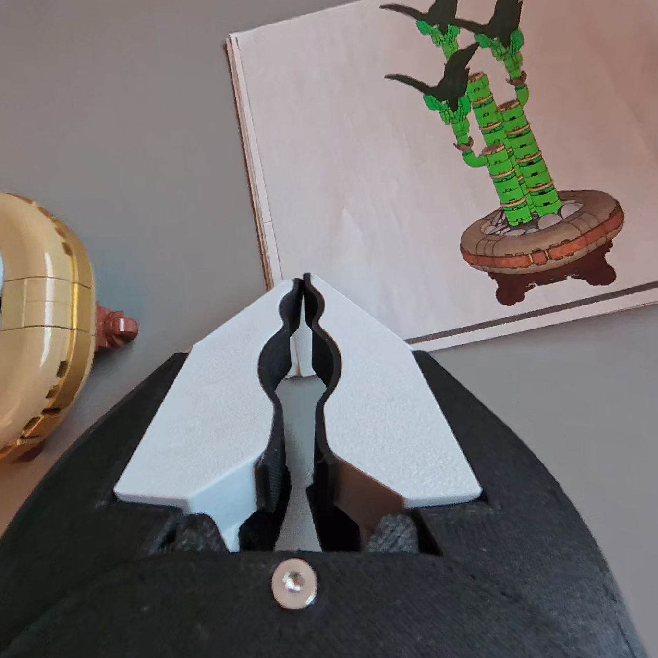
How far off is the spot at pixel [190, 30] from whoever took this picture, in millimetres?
195 mm.
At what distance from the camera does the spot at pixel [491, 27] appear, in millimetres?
178 mm.
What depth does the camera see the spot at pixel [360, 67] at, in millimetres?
181 mm.
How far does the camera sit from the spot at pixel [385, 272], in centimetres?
16.1 cm.
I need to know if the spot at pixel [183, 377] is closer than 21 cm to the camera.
Yes.
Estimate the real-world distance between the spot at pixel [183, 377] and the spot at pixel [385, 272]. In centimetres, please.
10.0 cm.
